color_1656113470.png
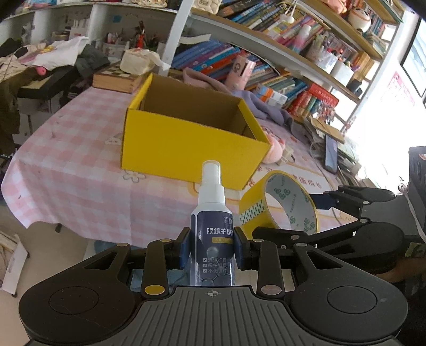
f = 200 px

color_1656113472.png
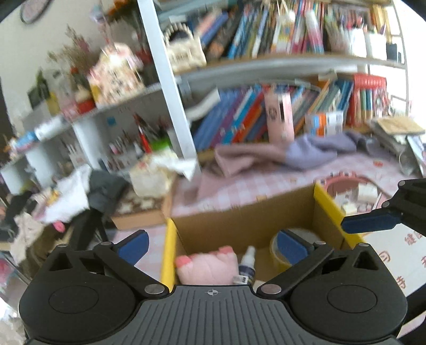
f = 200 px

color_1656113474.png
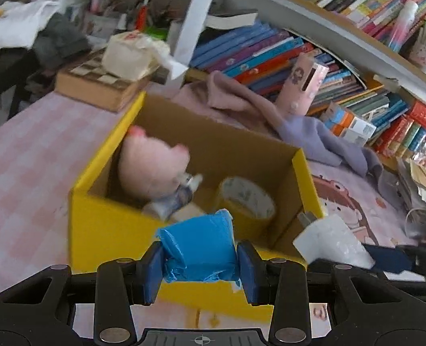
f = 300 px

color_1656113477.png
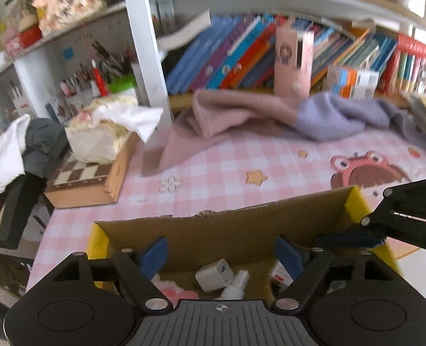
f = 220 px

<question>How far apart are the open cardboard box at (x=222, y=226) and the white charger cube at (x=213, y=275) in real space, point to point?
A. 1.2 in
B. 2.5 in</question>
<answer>B</answer>
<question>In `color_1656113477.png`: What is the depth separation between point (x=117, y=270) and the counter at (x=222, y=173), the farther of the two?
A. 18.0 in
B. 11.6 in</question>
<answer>B</answer>
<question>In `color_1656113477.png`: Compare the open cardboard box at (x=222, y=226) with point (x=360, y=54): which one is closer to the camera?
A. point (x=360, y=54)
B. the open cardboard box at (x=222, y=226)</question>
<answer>B</answer>
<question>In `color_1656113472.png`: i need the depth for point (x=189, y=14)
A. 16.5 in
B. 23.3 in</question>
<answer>A</answer>
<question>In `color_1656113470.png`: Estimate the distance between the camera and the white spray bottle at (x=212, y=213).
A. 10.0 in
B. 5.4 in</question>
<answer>B</answer>
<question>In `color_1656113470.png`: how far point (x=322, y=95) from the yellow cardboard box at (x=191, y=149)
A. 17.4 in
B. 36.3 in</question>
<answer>B</answer>
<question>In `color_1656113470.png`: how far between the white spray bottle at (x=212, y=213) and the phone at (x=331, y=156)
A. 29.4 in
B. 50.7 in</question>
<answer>A</answer>
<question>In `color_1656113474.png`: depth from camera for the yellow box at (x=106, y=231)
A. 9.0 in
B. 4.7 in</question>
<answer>A</answer>
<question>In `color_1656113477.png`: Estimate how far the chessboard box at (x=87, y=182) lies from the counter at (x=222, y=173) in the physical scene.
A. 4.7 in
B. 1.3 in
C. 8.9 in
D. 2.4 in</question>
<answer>C</answer>
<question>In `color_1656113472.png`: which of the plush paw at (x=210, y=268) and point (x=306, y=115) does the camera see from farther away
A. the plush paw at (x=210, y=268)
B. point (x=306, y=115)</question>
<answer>B</answer>
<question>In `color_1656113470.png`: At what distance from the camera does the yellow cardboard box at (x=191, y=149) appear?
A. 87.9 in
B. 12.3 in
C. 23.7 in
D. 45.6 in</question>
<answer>B</answer>
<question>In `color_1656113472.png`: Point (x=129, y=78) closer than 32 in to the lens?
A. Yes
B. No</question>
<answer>A</answer>
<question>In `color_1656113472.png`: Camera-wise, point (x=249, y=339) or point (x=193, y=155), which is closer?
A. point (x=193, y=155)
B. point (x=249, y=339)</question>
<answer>B</answer>
